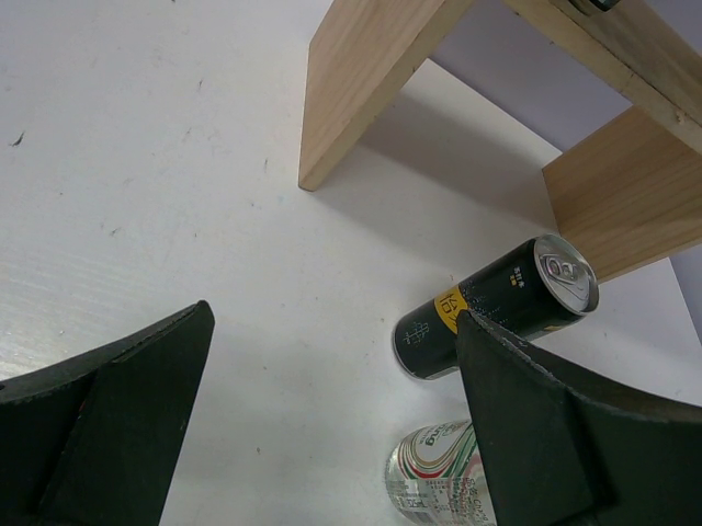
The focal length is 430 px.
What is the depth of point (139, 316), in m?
0.26
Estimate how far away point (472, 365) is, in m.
0.13
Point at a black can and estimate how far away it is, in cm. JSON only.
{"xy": [540, 289], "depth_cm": 23.9}
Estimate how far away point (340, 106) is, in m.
0.33
